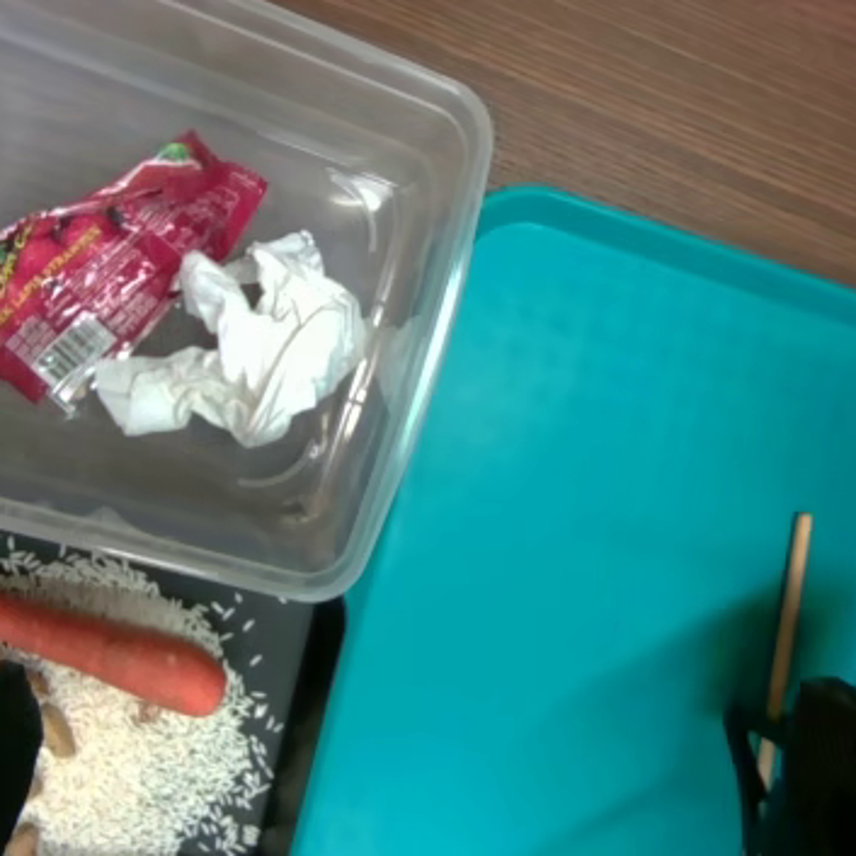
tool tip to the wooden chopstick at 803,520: 37.8 centimetres.
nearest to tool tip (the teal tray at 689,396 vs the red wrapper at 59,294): The red wrapper.
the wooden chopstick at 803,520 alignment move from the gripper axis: 20.5 centimetres right, 15.4 centimetres down.
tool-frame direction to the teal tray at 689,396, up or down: Down.
